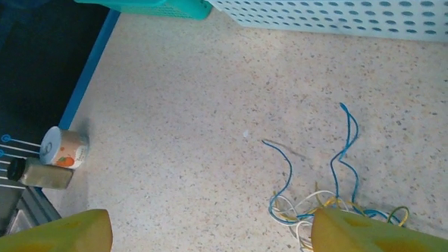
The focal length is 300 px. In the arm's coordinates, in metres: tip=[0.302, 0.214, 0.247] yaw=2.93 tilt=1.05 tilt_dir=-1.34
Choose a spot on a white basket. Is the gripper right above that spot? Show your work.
White basket: at (342, 8)
Spot straight below the gripper: (367, 242)
Gap right in the image ≈ 0.035 m (measured parallel to the ground, though from here the point appears left of the landing spot)
Gap up in the image ≈ 0.200 m
Image right, in the arm's axes = (cos(yaw), sin(yaw)) = (cos(2.93), sin(2.93)) = (-0.978, 0.210)
Image up, in the arm's axes = (-sin(yaw), cos(yaw)) = (-0.210, -0.978)
Move = gap right × image right + gap up × image up = 0.035 × (-0.978, 0.210) + 0.200 × (-0.210, -0.978) = (-0.076, -0.188) m
Target = tip + move = (0.302, 0.214) + (-0.076, -0.188) = (0.226, 0.026) m
Distance to move = √((-0.076)² + (-0.188)²) = 0.203 m
Lined up (within 0.02 m)? 0.203 ≥ 0.02, so no
